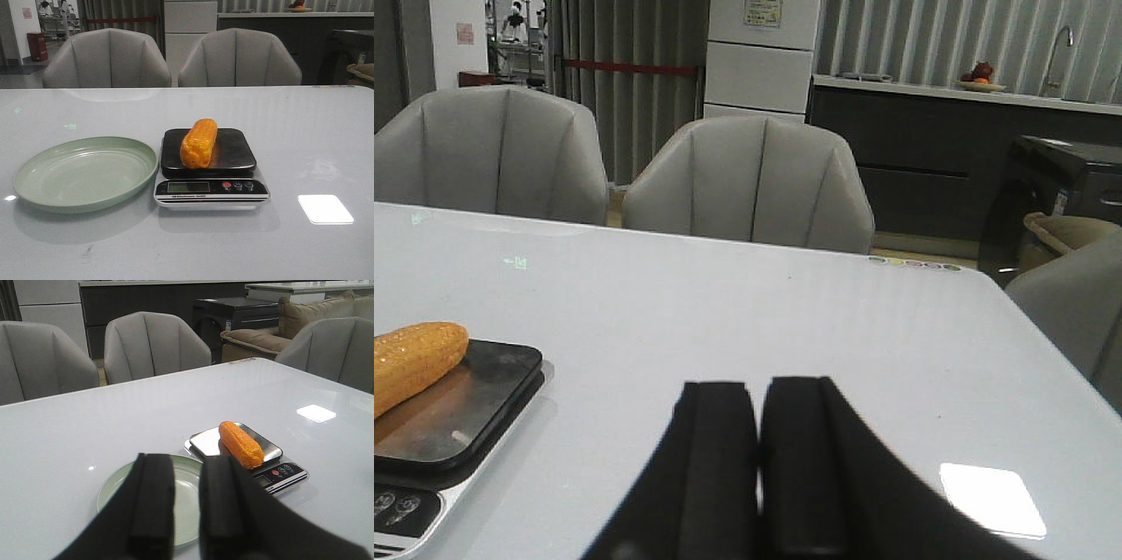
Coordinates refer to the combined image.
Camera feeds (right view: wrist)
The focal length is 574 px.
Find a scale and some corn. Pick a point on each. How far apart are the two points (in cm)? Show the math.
Scale: at (444, 420), depth: about 36.6 cm
Corn: at (412, 360), depth: about 37.5 cm
Gap across the image: about 4.4 cm
Depth gap = 37.5 - 36.6 = 0.9 cm
Distance = sqrt(gap across the image^2 + depth gap^2) = sqrt(4.4^2 + 0.9^2) = 4.5 cm
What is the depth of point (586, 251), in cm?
79.2
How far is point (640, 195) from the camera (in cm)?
109.9
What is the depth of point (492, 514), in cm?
34.6
